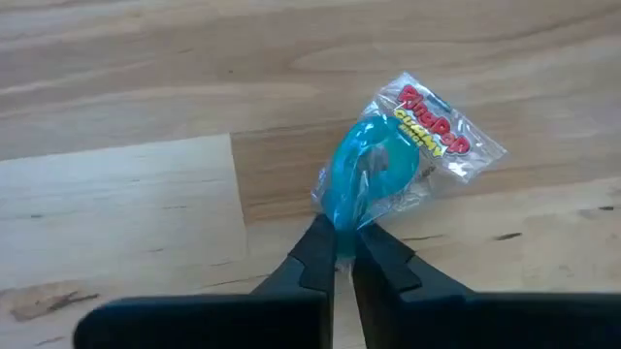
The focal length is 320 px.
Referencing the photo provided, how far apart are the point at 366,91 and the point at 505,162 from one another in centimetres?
5.7

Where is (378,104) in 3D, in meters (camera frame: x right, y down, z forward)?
(0.021, -0.023, 0.105)

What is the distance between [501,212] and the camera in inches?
4.57

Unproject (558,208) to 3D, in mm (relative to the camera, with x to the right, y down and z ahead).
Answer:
(91, 13, 117)

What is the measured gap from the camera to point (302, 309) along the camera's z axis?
0.035 metres

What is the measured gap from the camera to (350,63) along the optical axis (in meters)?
0.103

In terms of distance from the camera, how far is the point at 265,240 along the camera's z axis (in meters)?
0.112

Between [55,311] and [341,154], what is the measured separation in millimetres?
117

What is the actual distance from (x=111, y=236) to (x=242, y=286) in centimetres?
4.9

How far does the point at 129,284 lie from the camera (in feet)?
0.368

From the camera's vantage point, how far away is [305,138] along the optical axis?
0.107m

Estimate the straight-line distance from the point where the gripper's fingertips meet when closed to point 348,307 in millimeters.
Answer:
33

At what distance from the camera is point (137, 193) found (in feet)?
0.350

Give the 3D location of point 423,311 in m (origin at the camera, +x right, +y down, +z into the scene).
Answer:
(0.017, 0.021, 0.049)

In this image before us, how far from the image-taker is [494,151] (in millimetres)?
111

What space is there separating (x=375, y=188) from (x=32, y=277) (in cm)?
12.3

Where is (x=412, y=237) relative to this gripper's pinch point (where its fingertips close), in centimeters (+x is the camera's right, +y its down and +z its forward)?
(2.5, 0.5, 0.7)

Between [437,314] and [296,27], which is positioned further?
[296,27]

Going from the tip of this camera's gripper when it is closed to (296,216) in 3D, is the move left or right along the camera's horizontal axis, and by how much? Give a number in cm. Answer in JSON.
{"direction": "left", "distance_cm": 1.8}

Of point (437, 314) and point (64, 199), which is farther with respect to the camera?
point (64, 199)

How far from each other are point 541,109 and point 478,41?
3.4 centimetres

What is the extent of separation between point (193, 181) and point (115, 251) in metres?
0.038

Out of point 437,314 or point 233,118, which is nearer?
point 437,314

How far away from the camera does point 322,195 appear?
104mm

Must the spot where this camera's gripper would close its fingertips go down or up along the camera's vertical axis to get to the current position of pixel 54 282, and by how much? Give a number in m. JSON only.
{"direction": "down", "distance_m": 0.020}
